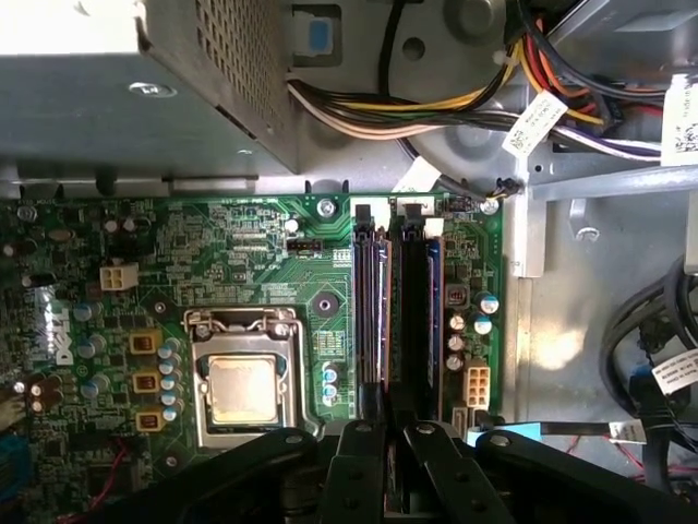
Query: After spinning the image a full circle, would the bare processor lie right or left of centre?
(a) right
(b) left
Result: b
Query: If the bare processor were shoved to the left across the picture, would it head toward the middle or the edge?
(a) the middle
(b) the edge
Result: b
